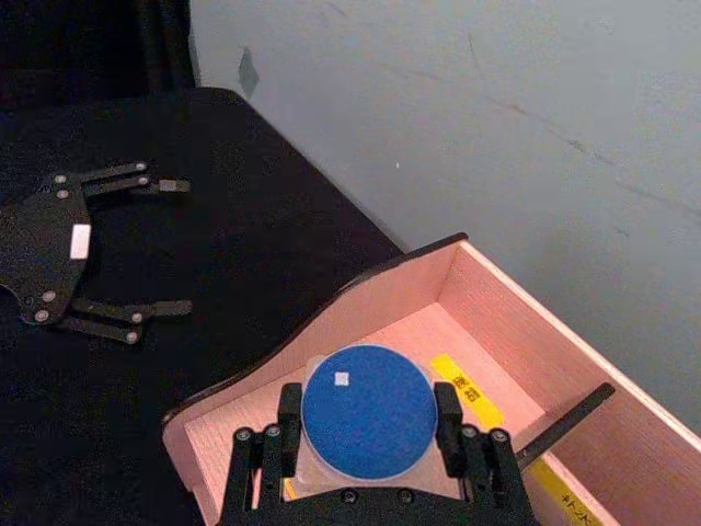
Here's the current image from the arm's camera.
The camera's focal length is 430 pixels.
> Is the gap between the camera and pixel (341, 308) smaller than 4.6 inches? Reply YES or NO.
NO
> Can you tell how far pixel (301, 128) is from the camera?
22.1 inches
> what is the distance from camera to pixel (140, 63) minus the distance to pixel (405, 214)
11.8 inches
> Taking pixel (52, 387) as the reference, how far behind it is pixel (162, 144) in depth?
9.7 inches
> How much distance separates the camera from pixel (437, 367)?
10.0 inches
> Find the real distance, not the image one, between pixel (437, 367) and pixel (52, 387).
10.6 inches
